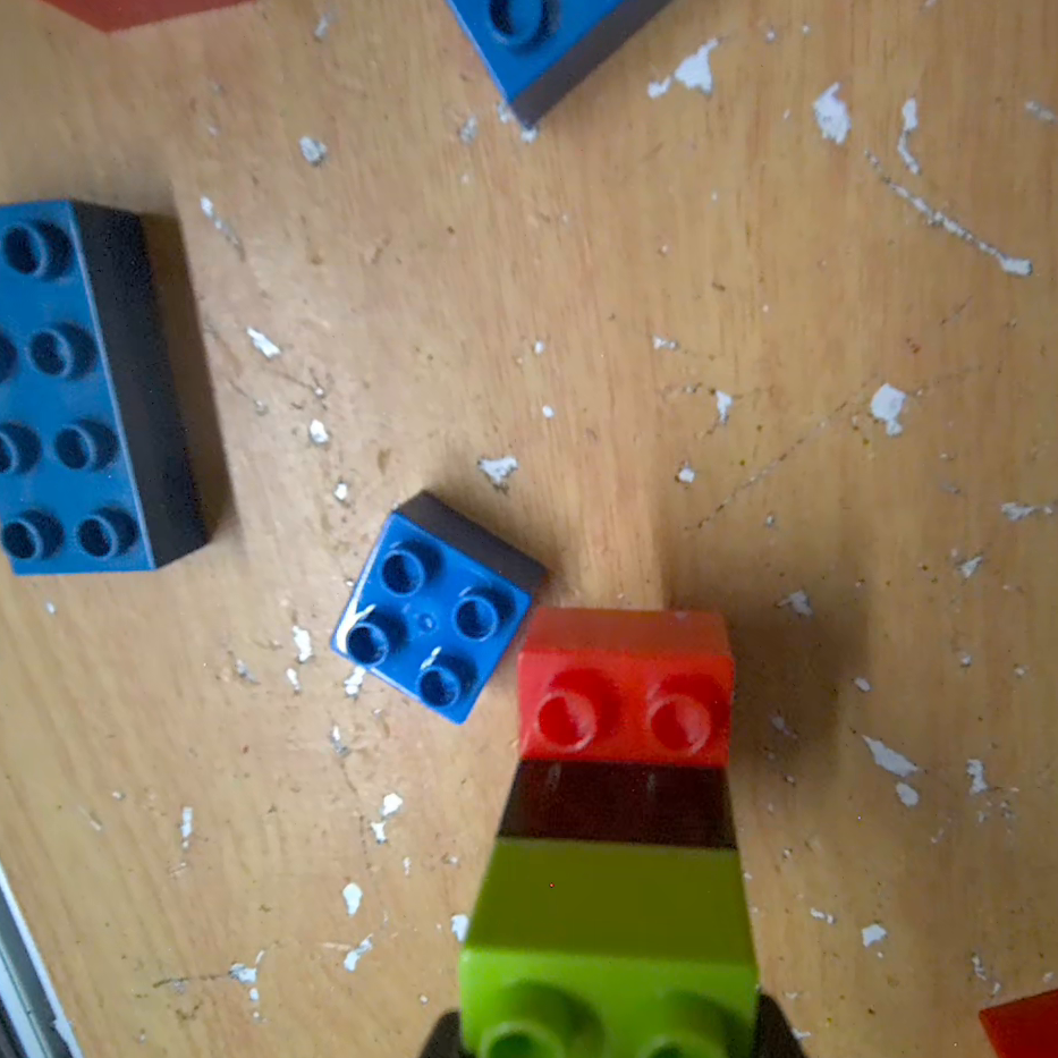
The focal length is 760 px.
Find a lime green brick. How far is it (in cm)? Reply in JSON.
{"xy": [607, 962], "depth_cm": 7.8}
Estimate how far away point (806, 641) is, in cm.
16.5
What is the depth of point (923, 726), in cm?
16.9
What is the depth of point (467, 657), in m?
0.15
